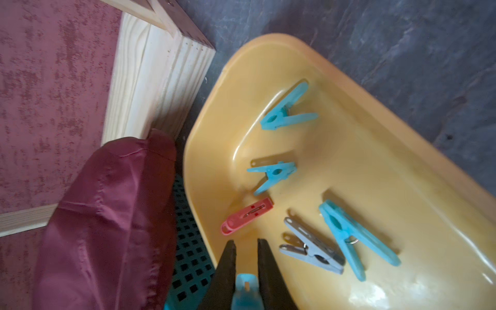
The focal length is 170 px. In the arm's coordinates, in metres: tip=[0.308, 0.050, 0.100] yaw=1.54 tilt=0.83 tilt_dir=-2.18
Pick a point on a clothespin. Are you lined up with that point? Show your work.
Clothespin: pixel (246, 291)
Going straight down, the gripper lands at: (311, 208)
Gap right in the picture: about 0.018 m (measured in the arm's xy plane; from this camera angle, the point appears left of the landing spot)
Gap up in the picture: about 0.000 m
Picture right, in the arm's axes = (cos(yaw), sin(yaw)) = (cos(1.54), sin(1.54)) = (0.031, 1.000)
Picture up, in the arm's axes = (-sin(yaw), cos(yaw)) = (-1.000, 0.031)
Move = gap right * picture right + gap up * picture up = 0.018 * (0.031, 1.000) + 0.000 * (-1.000, 0.031) = (0.001, 0.018) m
Goal = tip + move = (0.308, 0.050) + (0.001, 0.018) = (0.309, 0.068) m
Distance to move = sqrt(0.001^2 + 0.018^2) = 0.018 m
Lined up (within 0.02 m)? 0.018 < 0.02, so yes
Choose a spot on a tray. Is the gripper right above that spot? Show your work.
Tray: pixel (402, 174)
Going straight down, the gripper lands at: (311, 208)
Gap right in the picture: about 0.061 m
Gap up in the picture: about 0.036 m
Picture right, in the arm's axes = (cos(yaw), sin(yaw)) = (cos(1.54), sin(1.54)) = (0.031, 1.000)
Picture up, in the arm's axes = (-sin(yaw), cos(yaw)) = (-1.000, 0.031)
Move = gap right * picture right + gap up * picture up = 0.061 * (0.031, 1.000) + 0.036 * (-1.000, 0.031) = (-0.034, 0.062) m
Goal = tip + move = (0.308, 0.050) + (-0.034, 0.062) = (0.274, 0.112) m
Distance to move = sqrt((-0.034)^2 + 0.062^2) = 0.071 m
Lined up (within 0.02 m)? 0.071 >= 0.02, so no
